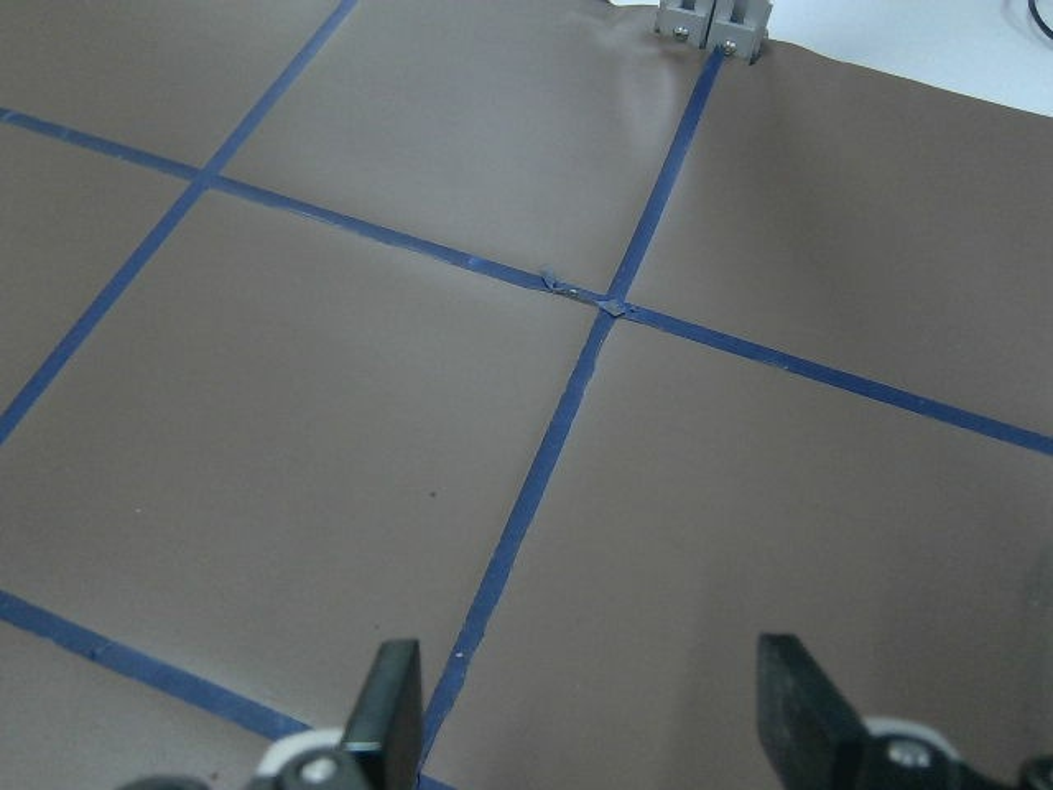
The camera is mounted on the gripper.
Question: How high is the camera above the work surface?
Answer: 32.6 centimetres.

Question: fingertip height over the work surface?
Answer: 15.8 centimetres.

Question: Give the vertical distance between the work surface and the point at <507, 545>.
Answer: 0.0 centimetres.

